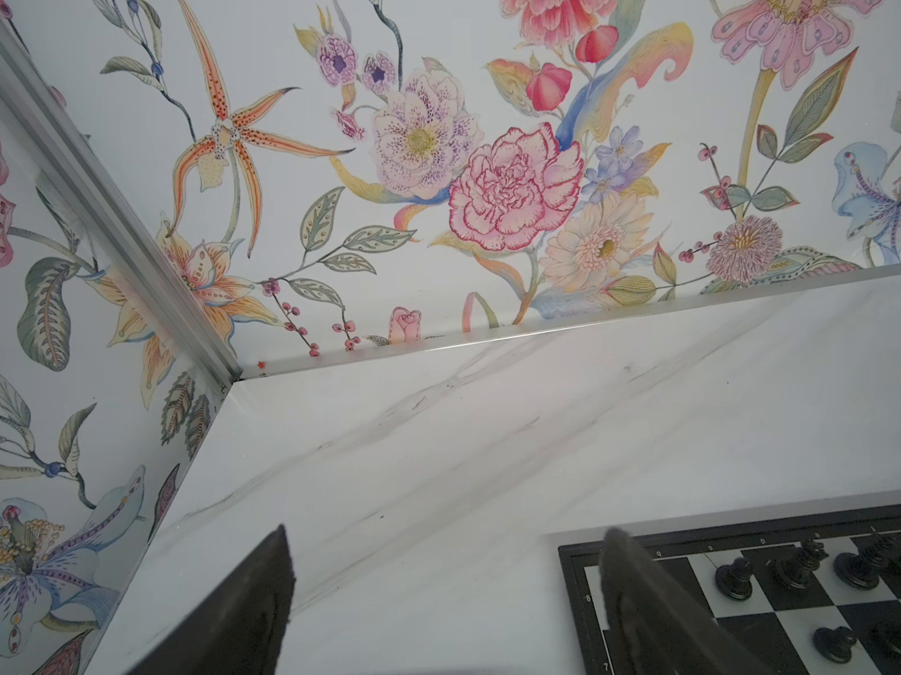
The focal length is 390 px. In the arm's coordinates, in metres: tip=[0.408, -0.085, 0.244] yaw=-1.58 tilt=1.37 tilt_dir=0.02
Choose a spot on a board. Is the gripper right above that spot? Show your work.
Board: at (774, 620)
Where the gripper would land: below the picture
Error right in the picture ≈ 0.172 m
Error up in the picture ≈ 0.039 m
Picture right, in the arm's axes = (cos(yaw), sin(yaw)) = (cos(-1.58), sin(-1.58)) = (-0.009, -1.000)
Picture up, in the arm's axes = (-sin(yaw), cos(yaw)) = (1.000, -0.009)
Move = error right × picture right + error up × picture up = 0.172 × (-0.009, -1.000) + 0.039 × (1.000, -0.009) = (0.037, -0.172) m
Goal = tip + move = (0.408, -0.085) + (0.037, -0.172) = (0.445, -0.257) m
Length of the move = √(0.037² + (-0.172)²) = 0.176 m
Lined up (within 0.02 m)? 0.176 ≥ 0.02, so no
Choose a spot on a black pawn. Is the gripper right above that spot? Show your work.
Black pawn: at (732, 575)
Where the gripper would land: below the picture
Error right in the picture ≈ 0.152 m
Error up in the picture ≈ 0.057 m
Picture right, in the arm's axes = (cos(yaw), sin(yaw)) = (cos(-1.58), sin(-1.58)) = (-0.009, -1.000)
Picture up, in the arm's axes = (-sin(yaw), cos(yaw)) = (1.000, -0.009)
Move = error right × picture right + error up × picture up = 0.152 × (-0.009, -1.000) + 0.057 × (1.000, -0.009) = (0.056, -0.153) m
Goal = tip + move = (0.408, -0.085) + (0.056, -0.153) = (0.464, -0.238) m
Length of the move = √(0.056² + (-0.153)²) = 0.163 m
Lined up (within 0.02 m)? 0.163 ≥ 0.02, so no
